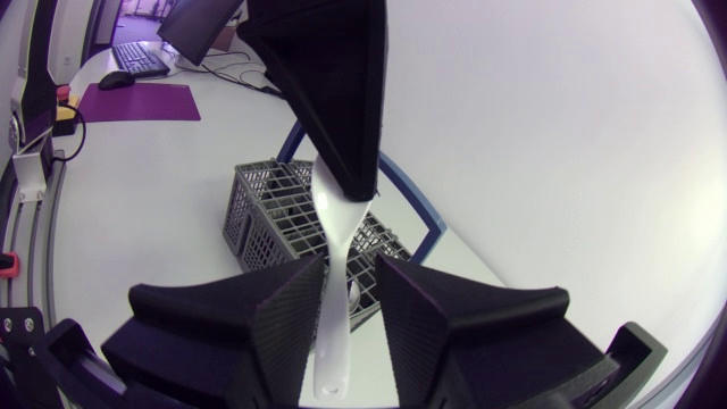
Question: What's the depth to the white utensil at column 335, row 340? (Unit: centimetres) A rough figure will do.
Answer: 10cm

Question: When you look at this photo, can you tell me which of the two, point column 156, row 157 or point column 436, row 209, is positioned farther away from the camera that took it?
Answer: point column 436, row 209

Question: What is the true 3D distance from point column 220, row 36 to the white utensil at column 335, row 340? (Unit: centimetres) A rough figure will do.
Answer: 230cm

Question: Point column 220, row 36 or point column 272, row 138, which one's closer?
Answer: point column 272, row 138

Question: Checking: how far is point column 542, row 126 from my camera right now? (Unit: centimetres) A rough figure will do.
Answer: 54cm

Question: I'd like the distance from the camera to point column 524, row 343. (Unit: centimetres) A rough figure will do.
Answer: 3cm

